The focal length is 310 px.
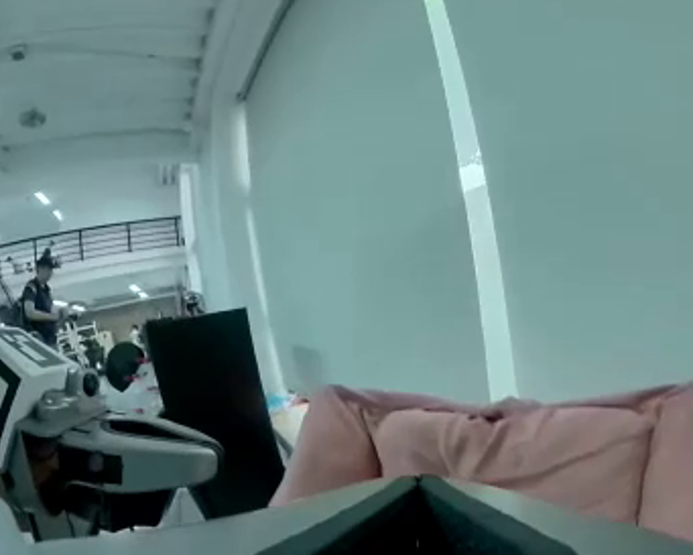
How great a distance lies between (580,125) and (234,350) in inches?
53.63

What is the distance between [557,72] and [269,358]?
2.298 m

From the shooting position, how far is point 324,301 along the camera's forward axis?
135.1cm

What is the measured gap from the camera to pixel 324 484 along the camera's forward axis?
0.393 metres

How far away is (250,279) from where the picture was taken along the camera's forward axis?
2276 millimetres

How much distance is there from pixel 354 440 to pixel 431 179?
60.8cm

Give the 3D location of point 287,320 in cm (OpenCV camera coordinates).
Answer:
(-35.6, 24.9, 185.8)

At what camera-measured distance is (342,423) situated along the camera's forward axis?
463mm

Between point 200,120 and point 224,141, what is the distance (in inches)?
34.10

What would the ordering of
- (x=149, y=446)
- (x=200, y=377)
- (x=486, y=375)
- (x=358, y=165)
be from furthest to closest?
(x=200, y=377), (x=358, y=165), (x=486, y=375), (x=149, y=446)

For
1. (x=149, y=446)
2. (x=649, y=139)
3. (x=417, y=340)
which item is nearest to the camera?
(x=149, y=446)

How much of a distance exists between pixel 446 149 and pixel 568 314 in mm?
460

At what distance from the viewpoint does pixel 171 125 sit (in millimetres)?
3063

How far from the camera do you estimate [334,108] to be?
3.664ft

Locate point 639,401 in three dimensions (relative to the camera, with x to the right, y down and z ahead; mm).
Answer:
(357, 145, 251)

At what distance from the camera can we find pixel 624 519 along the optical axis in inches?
7.51

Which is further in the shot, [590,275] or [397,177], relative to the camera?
[397,177]

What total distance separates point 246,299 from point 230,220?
57.9 cm

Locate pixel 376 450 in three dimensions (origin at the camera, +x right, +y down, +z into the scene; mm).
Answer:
(39, 265, 426)

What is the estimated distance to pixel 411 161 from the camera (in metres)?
0.789

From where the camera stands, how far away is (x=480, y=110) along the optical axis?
0.592m

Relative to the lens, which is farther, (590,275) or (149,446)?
(590,275)

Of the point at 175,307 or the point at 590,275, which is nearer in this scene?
the point at 590,275
